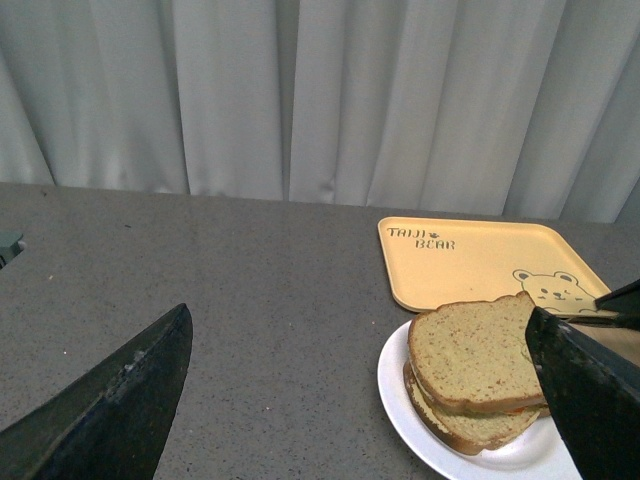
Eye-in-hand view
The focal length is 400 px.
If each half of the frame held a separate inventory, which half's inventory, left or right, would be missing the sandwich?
Left

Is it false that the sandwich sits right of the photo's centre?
No

